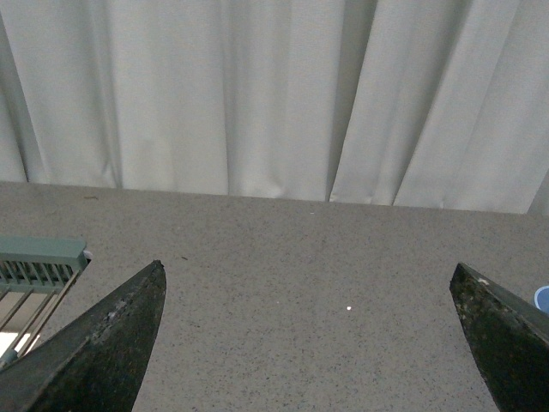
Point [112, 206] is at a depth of 60.6 centimetres.
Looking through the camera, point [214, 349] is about 38.6 centimetres away.
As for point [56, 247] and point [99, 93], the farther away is point [99, 93].
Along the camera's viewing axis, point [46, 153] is 61.8 centimetres out.
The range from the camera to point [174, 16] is 49.6 centimetres.
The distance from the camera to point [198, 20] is 49.7 centimetres.
